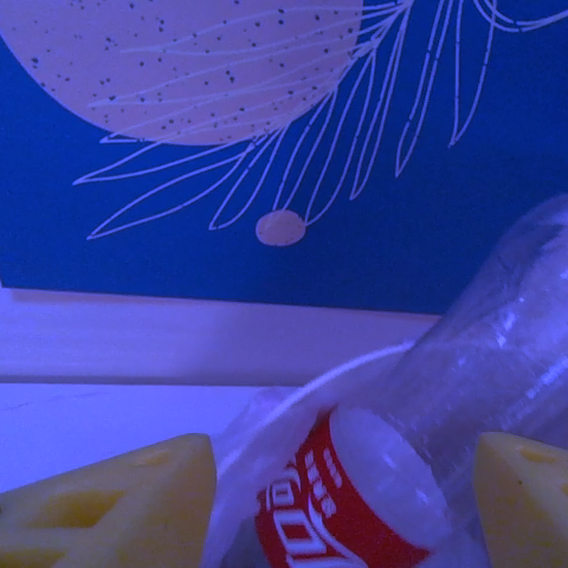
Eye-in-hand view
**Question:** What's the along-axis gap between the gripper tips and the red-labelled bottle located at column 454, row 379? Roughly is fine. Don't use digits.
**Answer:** fifty-four millimetres

